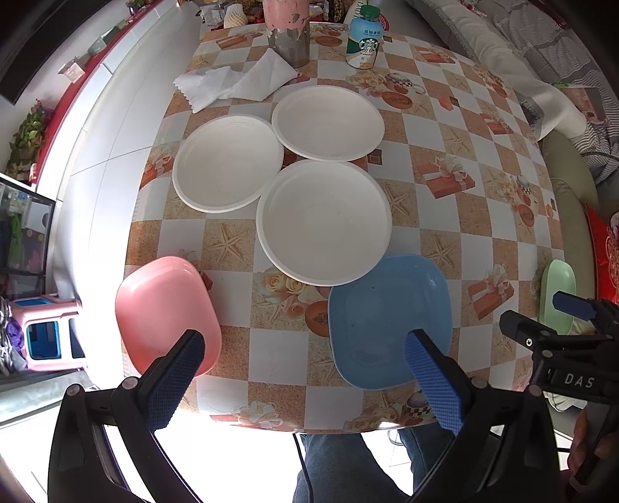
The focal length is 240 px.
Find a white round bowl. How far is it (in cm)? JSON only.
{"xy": [323, 217], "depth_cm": 26.5}
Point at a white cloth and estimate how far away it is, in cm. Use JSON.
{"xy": [203, 86], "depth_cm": 27.2}
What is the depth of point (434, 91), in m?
0.294
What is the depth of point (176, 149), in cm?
27.8
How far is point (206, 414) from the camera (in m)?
0.233
